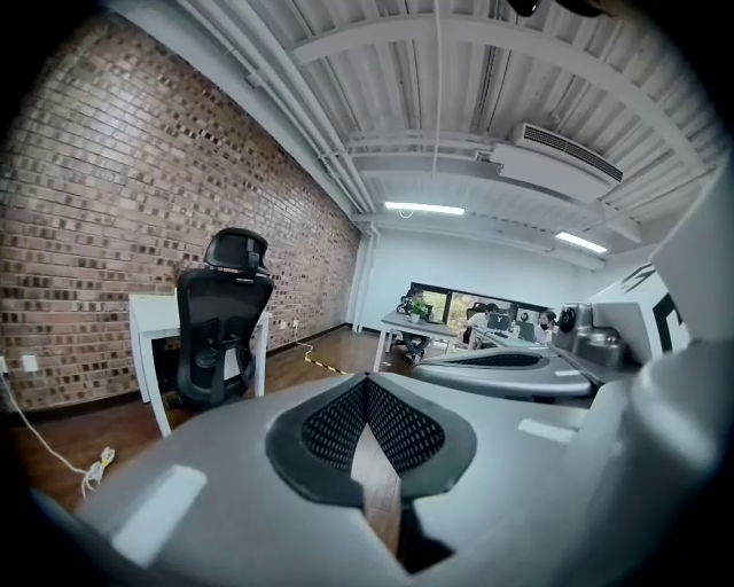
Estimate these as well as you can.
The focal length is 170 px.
* **depth reading for the point at (423, 343):** 278 cm
* **distance from the point at (360, 164) to the point at (478, 295):** 352 cm
* **the point at (478, 295)-the point at (361, 190) closer to camera:** the point at (361, 190)
* **d_depth(the point at (454, 263), the point at (360, 164)):** 143 cm
* **depth of the point at (366, 315):** 392 cm
* **the point at (329, 261) z-depth:** 293 cm
